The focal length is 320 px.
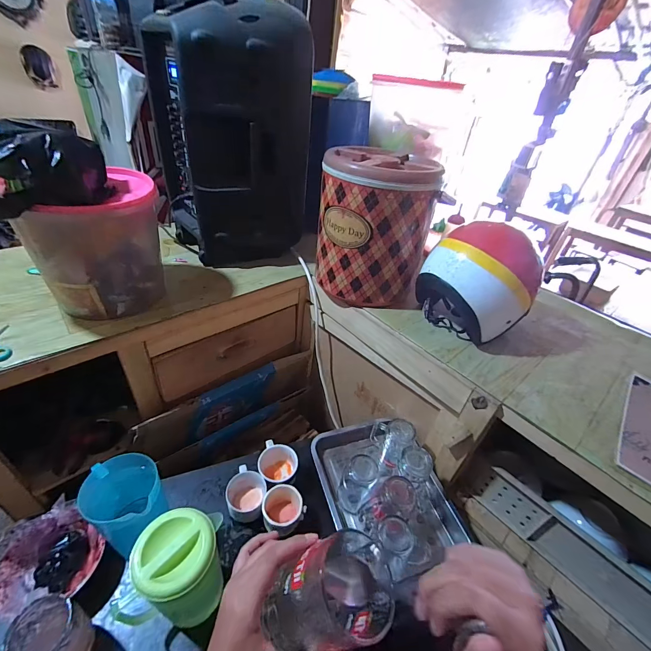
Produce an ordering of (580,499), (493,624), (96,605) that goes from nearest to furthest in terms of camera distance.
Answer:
(493,624) → (96,605) → (580,499)

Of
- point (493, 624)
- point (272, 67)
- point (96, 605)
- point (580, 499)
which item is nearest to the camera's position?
point (493, 624)

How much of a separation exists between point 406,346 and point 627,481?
1.379 feet

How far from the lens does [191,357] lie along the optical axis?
792 millimetres

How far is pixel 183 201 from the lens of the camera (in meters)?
0.921

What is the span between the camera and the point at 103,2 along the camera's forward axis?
3.360 feet

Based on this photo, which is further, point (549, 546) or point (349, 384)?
point (349, 384)

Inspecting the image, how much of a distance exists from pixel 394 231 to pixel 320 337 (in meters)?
0.407

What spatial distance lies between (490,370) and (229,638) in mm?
610

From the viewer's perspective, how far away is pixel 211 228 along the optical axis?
881mm

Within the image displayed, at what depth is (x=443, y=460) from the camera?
2.506ft

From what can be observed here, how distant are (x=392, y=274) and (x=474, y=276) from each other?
0.624 feet

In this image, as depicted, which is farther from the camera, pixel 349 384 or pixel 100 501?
pixel 349 384

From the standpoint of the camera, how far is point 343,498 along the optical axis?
726 millimetres

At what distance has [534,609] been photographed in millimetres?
205

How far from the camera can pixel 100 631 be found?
52.6 centimetres

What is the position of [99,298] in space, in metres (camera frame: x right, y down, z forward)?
(-0.453, -0.055, 0.649)

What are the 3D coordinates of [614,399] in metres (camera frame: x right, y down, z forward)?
(0.574, 0.147, 0.643)

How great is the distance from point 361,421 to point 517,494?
0.431 meters

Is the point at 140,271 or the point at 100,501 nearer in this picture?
the point at 100,501

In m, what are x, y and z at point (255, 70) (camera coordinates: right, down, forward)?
(-0.148, -0.533, 0.679)

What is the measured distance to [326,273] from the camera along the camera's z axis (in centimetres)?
81.8

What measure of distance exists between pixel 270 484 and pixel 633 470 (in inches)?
25.57
